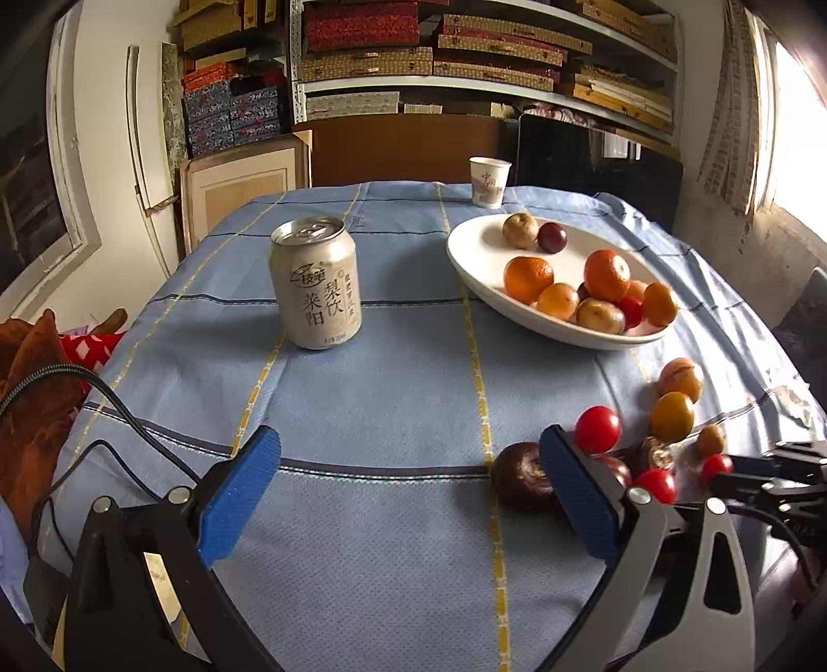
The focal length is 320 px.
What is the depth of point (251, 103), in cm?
100.4
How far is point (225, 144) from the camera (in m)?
1.10
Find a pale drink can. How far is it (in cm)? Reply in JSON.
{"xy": [314, 283], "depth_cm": 20.1}
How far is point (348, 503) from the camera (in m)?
0.15
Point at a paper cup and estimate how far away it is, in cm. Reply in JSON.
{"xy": [489, 181], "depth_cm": 47.9}
